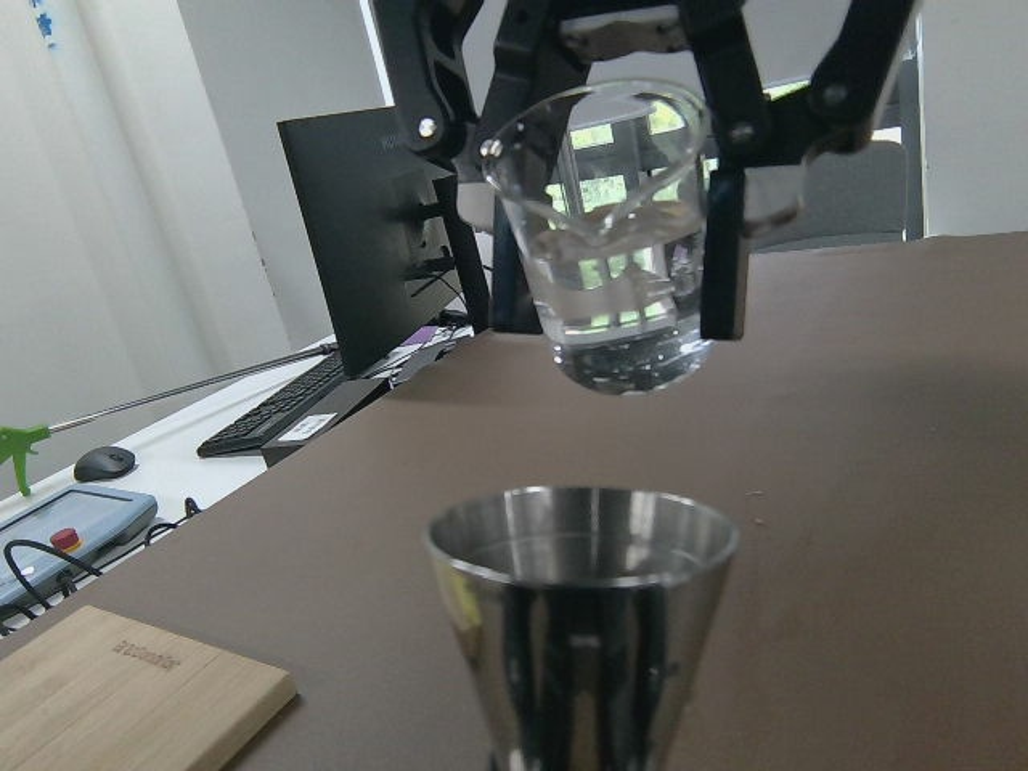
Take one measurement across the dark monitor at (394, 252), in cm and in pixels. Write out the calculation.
Real size: about 31.4 cm
Edge pixels: (356, 111), (416, 329)
Apparent size = sqrt((416 - 356)^2 + (329 - 111)^2) = 226 px
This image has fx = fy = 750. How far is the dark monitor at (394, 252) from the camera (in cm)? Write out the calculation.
Distance = focal length * real size / apparent size = 750 * 31.4 / 226 = 104.2 cm
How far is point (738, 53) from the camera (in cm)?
16.5
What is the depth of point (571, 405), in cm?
79.4
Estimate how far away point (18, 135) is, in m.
2.38
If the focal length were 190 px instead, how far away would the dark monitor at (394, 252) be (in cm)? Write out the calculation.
Distance = focal length * real size / apparent size = 190 * 31.4 / 226 = 26.4 cm
